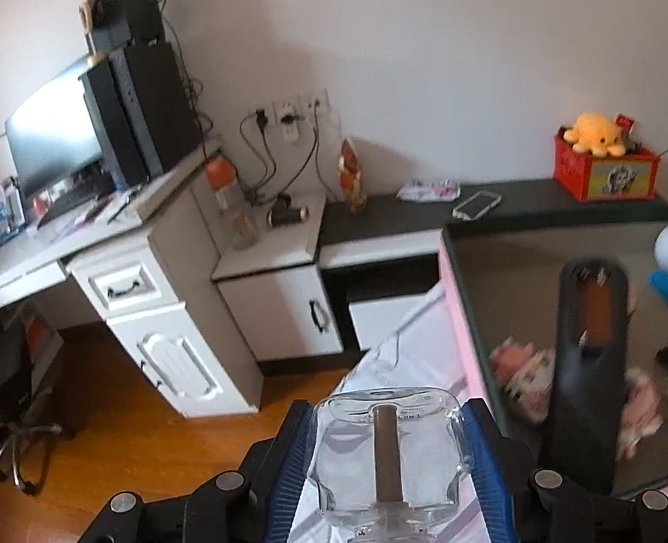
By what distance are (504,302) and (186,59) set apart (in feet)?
3.85

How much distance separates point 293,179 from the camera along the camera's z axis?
47.30 inches

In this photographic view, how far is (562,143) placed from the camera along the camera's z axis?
38.69 inches

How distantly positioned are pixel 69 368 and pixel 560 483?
2.14 metres

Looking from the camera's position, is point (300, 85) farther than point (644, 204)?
Yes

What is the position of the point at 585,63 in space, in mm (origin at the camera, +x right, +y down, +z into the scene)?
(772, -714, 875)

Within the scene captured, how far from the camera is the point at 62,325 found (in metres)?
1.74

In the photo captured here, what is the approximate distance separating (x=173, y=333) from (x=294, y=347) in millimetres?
384

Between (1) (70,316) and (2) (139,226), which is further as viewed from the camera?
(1) (70,316)

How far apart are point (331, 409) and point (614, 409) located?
0.14 metres

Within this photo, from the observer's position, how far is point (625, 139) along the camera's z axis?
0.93 m

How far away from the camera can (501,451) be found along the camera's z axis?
7.5 centimetres

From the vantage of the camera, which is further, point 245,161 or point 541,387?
point 245,161

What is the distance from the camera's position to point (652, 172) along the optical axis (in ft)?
2.78

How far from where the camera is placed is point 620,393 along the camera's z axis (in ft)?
0.47

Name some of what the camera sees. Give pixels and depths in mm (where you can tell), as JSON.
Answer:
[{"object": "clear glass bottle", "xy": [390, 449]}, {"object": "box", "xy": [457, 301], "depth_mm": 227}]

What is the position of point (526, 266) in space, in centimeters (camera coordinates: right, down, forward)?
(16.5, -0.7, 29.3)

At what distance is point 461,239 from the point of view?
286mm
